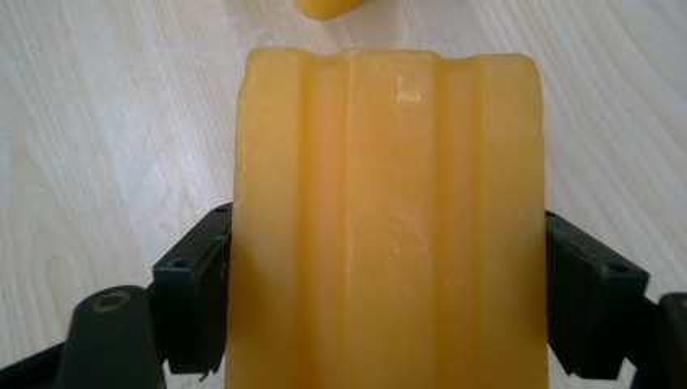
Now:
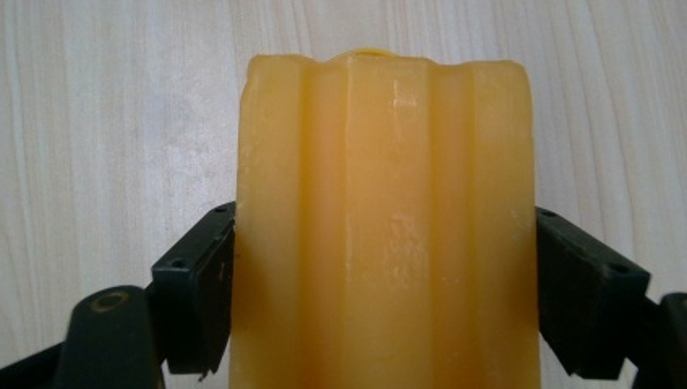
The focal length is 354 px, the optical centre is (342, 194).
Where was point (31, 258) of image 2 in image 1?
[17, 23]
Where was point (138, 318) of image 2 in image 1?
on the gripper
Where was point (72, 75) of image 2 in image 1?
out of view
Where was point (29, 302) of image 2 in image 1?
[26, 61]
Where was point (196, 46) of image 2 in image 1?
out of view
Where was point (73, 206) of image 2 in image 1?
out of view
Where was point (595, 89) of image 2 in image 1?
out of view
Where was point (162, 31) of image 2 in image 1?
out of view
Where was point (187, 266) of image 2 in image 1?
on the gripper
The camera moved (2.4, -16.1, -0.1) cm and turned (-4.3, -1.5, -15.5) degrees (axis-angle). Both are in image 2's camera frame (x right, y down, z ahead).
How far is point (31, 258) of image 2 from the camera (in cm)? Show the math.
Match in image 1: (17, 23)
Lens distortion: small
Without the rotation = (17, 23) rotated by (4.3, 1.5, 15.5) degrees = (80, -90)
Parallax in y = -90 - 258 = -348 px
Pixels from centre = -90 - 194 = -284 px
Depth = (focal length * move down - pixels from centre * move ahead) / parallax = (354 * (-16.1) - (-284) * (-0.1)) / (-348) = (-5699.4 - 28.4) / (-348) = -5727.8 / (-348) = 16.5 cm
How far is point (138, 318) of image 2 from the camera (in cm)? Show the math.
Match in image 1: it moves with the camera, so can't triangulate
Depth ~ 5.8 cm
